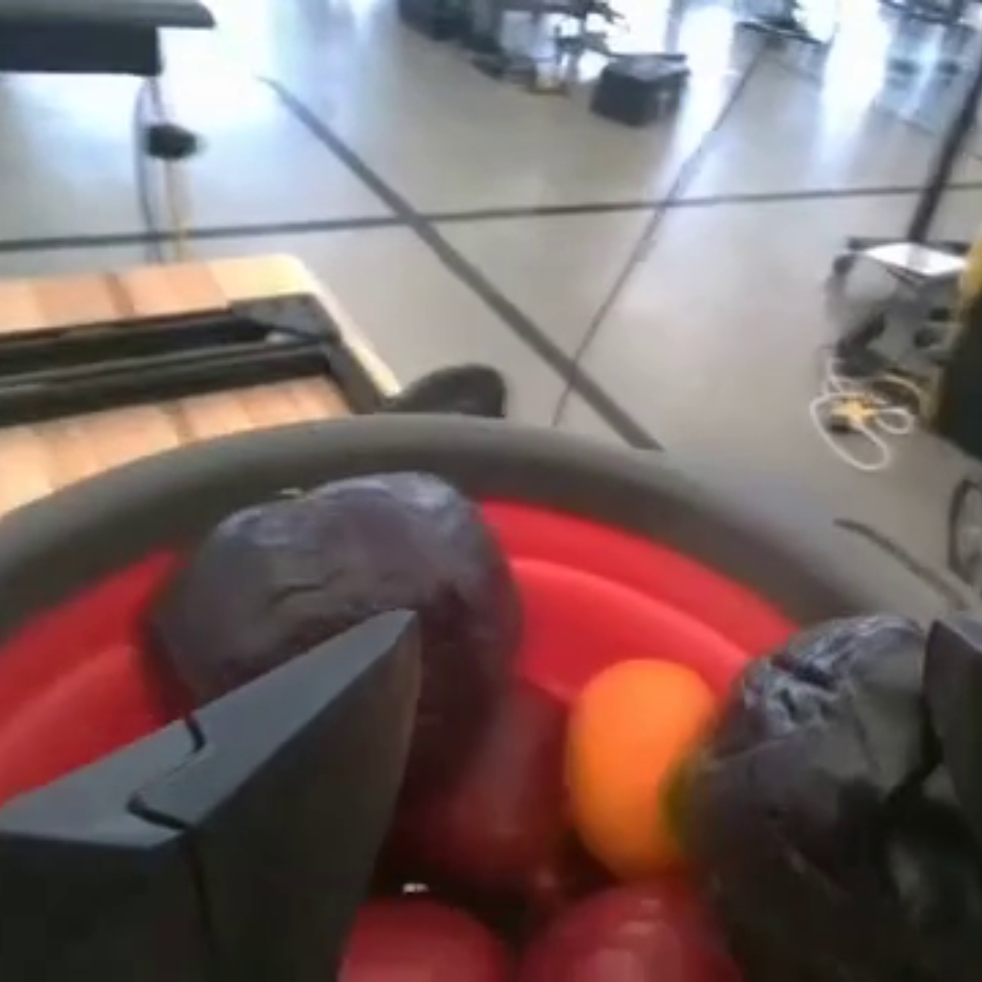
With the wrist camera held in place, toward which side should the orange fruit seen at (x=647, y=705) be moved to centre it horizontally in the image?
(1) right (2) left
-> 2
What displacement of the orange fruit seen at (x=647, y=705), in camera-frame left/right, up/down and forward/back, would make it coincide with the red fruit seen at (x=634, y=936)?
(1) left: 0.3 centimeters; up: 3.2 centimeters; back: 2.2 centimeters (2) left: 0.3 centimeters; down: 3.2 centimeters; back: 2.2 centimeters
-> 2
